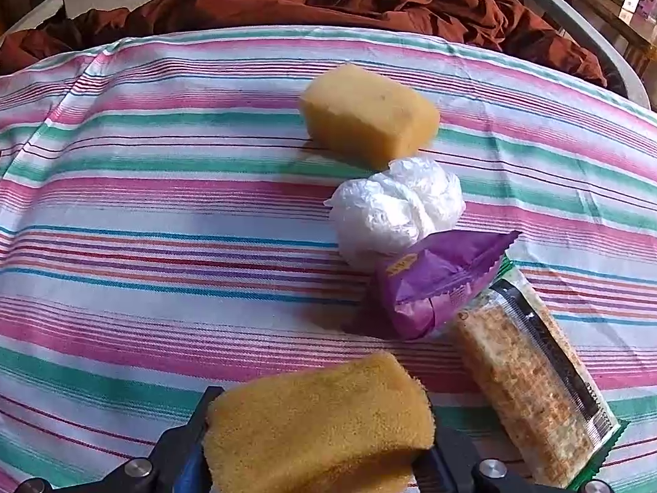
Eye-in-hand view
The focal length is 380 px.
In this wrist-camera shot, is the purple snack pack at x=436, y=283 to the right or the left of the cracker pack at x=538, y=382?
left
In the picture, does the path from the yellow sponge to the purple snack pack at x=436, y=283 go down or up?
up
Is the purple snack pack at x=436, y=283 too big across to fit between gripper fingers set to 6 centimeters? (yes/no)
no
